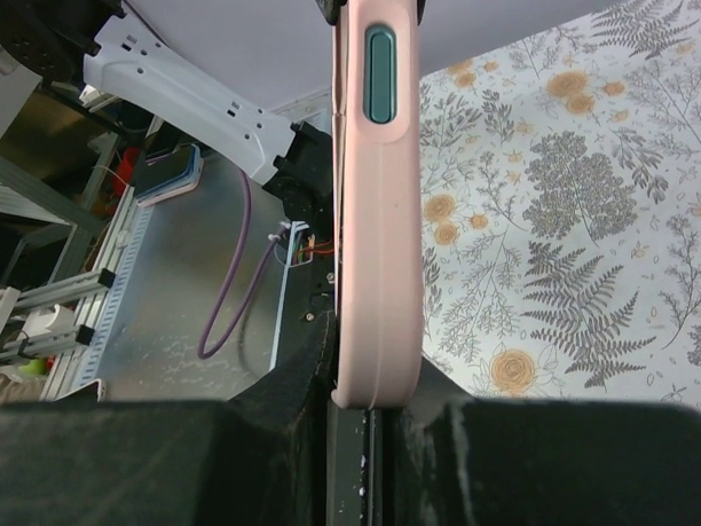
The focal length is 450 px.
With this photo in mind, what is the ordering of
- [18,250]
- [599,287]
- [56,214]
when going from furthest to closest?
[18,250] > [56,214] > [599,287]

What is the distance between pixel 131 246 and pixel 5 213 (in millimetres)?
2017

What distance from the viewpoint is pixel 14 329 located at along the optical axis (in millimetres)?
870

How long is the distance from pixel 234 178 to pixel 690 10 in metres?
0.67

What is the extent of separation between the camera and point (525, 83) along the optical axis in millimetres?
575

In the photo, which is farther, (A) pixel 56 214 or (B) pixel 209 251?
(A) pixel 56 214

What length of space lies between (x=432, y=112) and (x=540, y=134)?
0.16 metres

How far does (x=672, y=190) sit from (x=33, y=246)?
2801 mm

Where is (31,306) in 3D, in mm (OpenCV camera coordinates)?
(-615, 84, 870)

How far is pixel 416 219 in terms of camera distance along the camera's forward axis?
6.3 cm

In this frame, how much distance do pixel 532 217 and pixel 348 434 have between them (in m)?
0.30

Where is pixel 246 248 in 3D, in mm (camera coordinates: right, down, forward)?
(-153, -22, 669)

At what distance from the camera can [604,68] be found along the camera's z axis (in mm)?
528

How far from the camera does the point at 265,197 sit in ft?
2.33

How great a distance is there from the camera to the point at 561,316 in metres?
0.41

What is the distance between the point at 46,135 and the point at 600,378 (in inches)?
125.27

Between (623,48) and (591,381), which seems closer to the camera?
(591,381)

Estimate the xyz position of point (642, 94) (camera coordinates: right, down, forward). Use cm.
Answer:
(32.3, -18.7, 48.5)

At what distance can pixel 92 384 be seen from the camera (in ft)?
2.18

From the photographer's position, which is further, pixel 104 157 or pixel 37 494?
pixel 104 157

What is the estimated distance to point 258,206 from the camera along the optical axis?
707 millimetres

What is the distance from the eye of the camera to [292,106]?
803 mm

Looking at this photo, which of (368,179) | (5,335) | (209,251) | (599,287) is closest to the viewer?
(368,179)
